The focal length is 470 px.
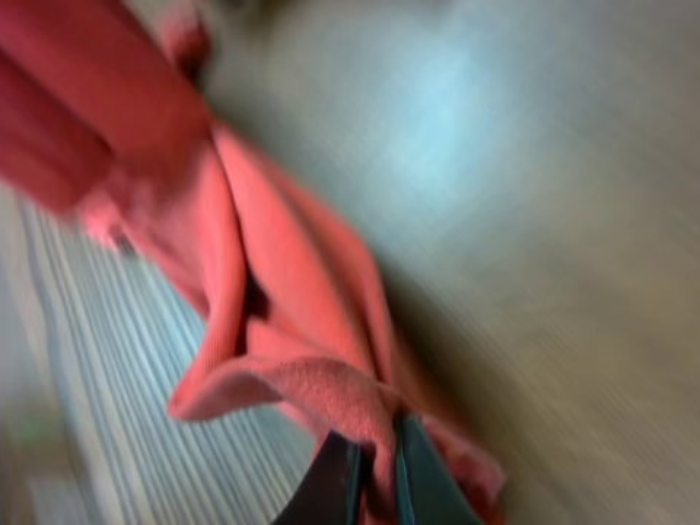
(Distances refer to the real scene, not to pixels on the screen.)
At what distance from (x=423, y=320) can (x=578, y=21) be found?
16.8 centimetres

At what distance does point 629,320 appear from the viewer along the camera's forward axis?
19.1 centimetres

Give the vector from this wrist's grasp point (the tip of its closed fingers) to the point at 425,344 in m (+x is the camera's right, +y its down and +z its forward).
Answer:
(0.030, 0.006, 0.137)

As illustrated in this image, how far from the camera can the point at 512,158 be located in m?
0.228

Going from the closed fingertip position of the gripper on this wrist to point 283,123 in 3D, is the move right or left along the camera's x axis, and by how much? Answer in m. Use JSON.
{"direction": "left", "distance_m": 0.048}

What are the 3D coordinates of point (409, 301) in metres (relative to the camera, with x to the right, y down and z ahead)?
(0.031, 0.020, 0.240)

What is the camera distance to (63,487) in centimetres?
33.0

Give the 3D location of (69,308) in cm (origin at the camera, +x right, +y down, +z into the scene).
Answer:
(-20.5, 3.4, 36.3)

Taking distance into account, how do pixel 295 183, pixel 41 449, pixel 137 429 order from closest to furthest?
pixel 295 183
pixel 137 429
pixel 41 449

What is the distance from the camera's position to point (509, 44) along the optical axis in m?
0.240

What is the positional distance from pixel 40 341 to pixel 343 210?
0.872 ft

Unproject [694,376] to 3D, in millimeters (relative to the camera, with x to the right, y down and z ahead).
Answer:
(138, 46, 177)

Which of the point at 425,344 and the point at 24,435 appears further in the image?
the point at 24,435

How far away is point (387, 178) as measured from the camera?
25.9cm

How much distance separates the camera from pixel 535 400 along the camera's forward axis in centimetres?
20.3

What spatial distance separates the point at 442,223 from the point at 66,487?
305mm

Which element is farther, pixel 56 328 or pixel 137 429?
pixel 56 328

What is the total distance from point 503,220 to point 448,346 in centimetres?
6.6

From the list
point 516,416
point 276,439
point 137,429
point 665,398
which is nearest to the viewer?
point 665,398

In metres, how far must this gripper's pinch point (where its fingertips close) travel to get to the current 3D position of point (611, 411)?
0.141

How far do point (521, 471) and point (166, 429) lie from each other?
21.0 centimetres

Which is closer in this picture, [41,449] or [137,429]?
[137,429]

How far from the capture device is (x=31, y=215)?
0.409 m

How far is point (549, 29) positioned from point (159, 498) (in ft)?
1.121

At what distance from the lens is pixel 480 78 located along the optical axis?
245mm

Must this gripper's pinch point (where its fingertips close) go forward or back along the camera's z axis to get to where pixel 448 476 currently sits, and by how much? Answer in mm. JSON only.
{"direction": "back", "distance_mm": 29}

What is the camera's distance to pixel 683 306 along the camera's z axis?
0.183 metres
